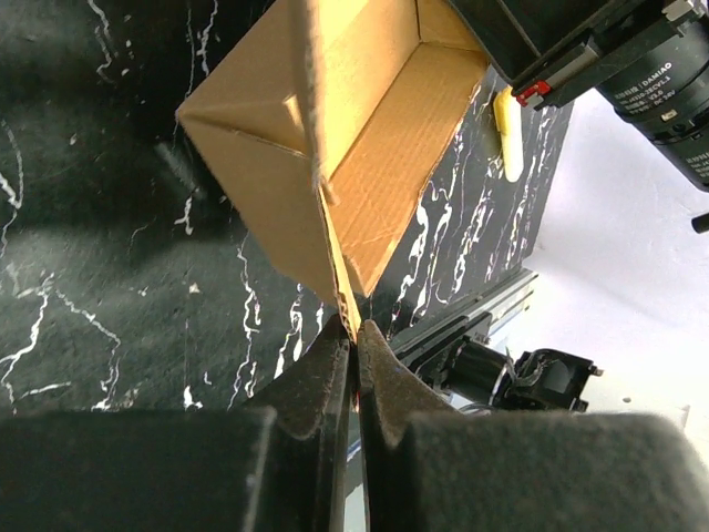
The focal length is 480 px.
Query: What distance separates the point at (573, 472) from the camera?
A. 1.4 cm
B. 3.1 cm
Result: B
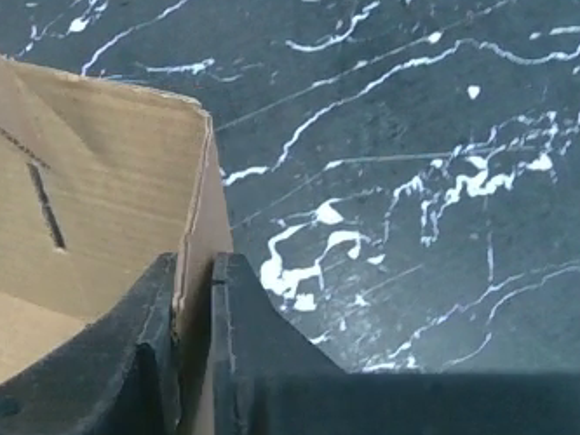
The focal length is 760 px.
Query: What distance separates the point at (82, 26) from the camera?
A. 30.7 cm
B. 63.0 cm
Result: A
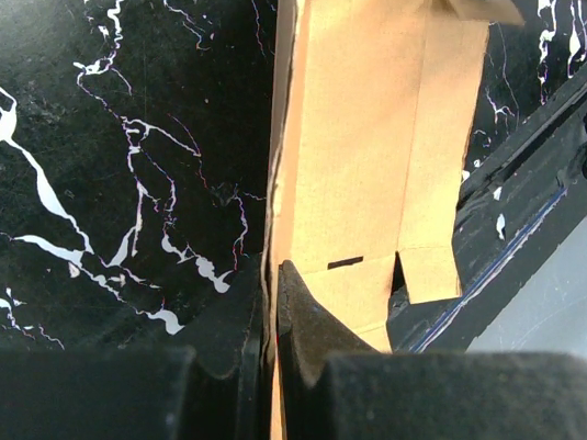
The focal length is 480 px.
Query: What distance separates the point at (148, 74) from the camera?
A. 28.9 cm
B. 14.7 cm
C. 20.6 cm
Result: C
